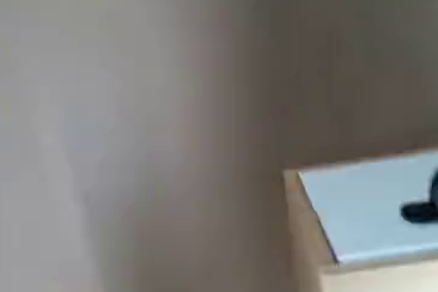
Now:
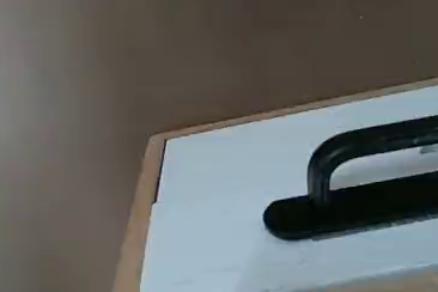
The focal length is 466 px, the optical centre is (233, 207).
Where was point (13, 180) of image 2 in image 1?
[176, 197]
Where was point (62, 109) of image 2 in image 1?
[222, 146]
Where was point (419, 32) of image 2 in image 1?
out of view
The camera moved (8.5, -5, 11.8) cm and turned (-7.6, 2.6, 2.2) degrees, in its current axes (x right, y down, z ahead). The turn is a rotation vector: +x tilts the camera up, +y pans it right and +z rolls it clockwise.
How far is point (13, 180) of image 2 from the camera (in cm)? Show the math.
Same point in image 1: (176, 197)
Lens distortion: small
With the camera's turn undone = (176, 197) rotated by (7.6, -2.6, -2.2) degrees = (152, 137)
Parallax in x = 152 - 13 = 139 px
Pixels from centre = 152 - 233 = -81 px
Depth = (focal length · move right - pixels from centre · move ahead) / parallax = (466 · 8.5 - (-81) · 11.8) / 139 = (3961 - (-955.8)) / 139 = 4916.8 / 139 = 35.4 cm
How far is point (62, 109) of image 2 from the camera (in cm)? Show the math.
Same point in image 1: (222, 146)
Lens distortion: small
With the camera's turn undone = (222, 146) rotated by (7.6, -2.6, -2.2) degrees = (197, 82)
Parallax in x = 197 - 62 = 135 px
Pixels from centre = 197 - 233 = -36 px
Depth = (focal length · move right - pixels from centre · move ahead) / parallax = (466 · 8.5 - (-36) · 11.8) / 135 = (3961 - (-424.8)) / 135 = 4385.8 / 135 = 32.5 cm
